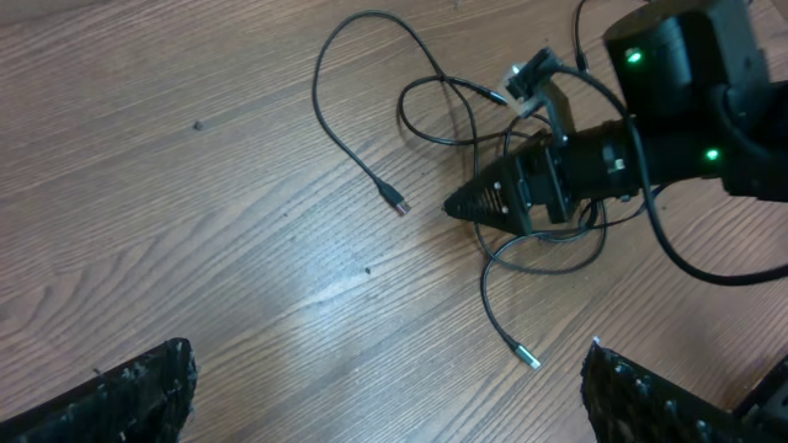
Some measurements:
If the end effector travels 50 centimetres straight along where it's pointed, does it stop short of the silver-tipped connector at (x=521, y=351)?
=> nope
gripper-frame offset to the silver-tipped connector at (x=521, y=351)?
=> 136 millimetres right; 241 millimetres down; 253 millimetres forward
